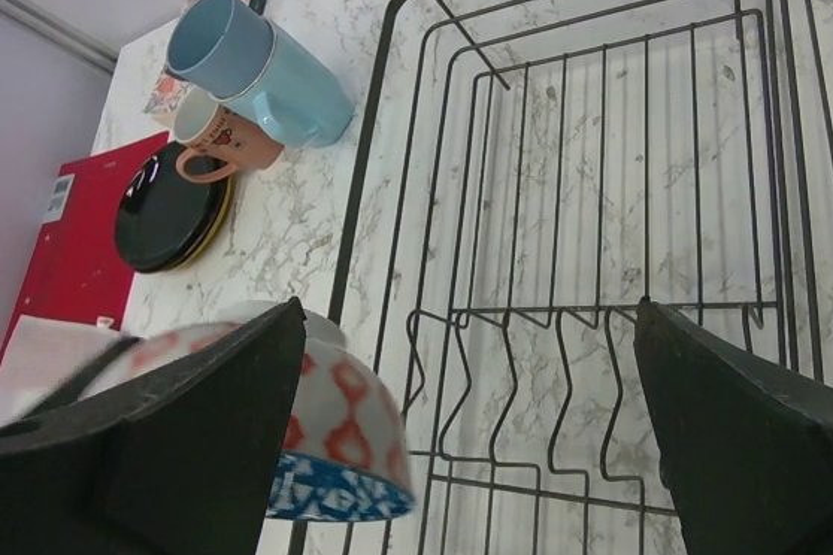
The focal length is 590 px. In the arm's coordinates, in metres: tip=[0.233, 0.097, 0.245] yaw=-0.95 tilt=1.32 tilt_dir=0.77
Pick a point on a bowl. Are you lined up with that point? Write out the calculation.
Bowl: at (336, 436)
Going straight down, the gripper lands at: (673, 410)
Gap right in the image: about -0.040 m
Gap up in the image: about -0.028 m
Image right, in the arm's axes = (cos(yaw), sin(yaw)) = (cos(-0.95), sin(-0.95)) = (0.582, -0.813)
Image up, in the arm's axes = (-sin(yaw), cos(yaw)) = (0.813, 0.582)
Move = gap right * image right + gap up * image up = -0.040 * (0.582, -0.813) + (-0.028) * (0.813, 0.582) = (-0.046, 0.016) m
Target = tip + move = (0.233, 0.097) + (-0.046, 0.016) = (0.187, 0.113) m
Length of the move = sqrt((-0.046)^2 + 0.016^2) = 0.049 m
Lined up (within 0.02 m)? 0.049 >= 0.02, so no
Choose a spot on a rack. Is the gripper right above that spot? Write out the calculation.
Rack: at (363, 160)
Going straight down, the gripper lands at: (673, 410)
Gap right in the image: about -0.145 m
Gap up in the image: about 0.151 m
Image right, in the arm's axes = (cos(yaw), sin(yaw)) = (cos(-0.95), sin(-0.95)) = (0.582, -0.813)
Image up, in the arm's axes = (-sin(yaw), cos(yaw)) = (0.813, 0.582)
Move = gap right * image right + gap up * image up = -0.145 * (0.582, -0.813) + 0.151 * (0.813, 0.582) = (0.038, 0.206) m
Target = tip + move = (0.233, 0.097) + (0.038, 0.206) = (0.271, 0.303) m
Length of the move = sqrt(0.038^2 + 0.206^2) = 0.209 m
Lined up (within 0.02 m)? 0.209 >= 0.02, so no
